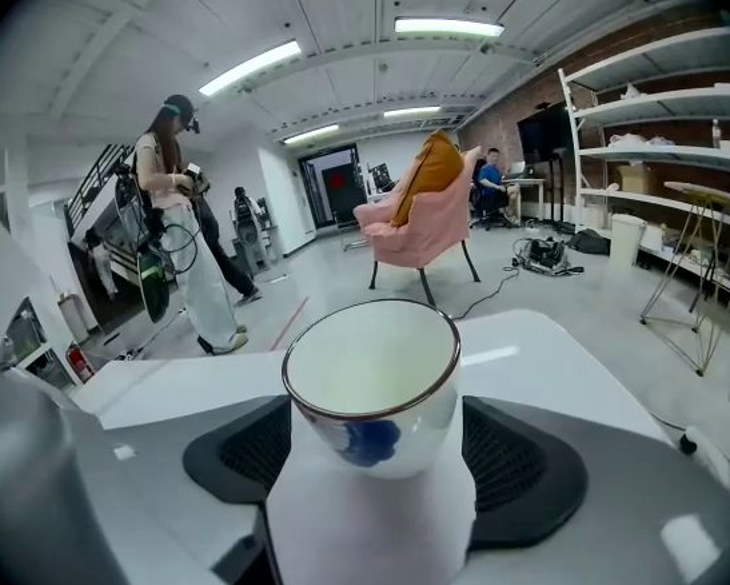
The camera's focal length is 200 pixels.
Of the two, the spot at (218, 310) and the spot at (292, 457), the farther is the spot at (218, 310).
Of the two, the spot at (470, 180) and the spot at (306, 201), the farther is the spot at (306, 201).
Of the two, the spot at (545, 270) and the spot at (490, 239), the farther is the spot at (490, 239).
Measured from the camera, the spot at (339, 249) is 336.8cm away.
